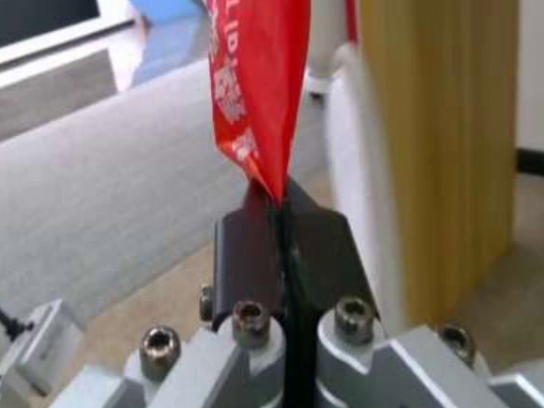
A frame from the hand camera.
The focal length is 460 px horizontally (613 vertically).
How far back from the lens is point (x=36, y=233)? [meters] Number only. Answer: 1.523
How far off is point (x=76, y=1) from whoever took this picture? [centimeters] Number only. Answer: 504.6
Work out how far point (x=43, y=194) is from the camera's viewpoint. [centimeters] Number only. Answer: 179.9
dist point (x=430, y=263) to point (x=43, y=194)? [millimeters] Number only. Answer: 1567
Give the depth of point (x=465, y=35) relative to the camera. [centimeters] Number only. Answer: 76.2
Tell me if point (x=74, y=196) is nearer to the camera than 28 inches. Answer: no
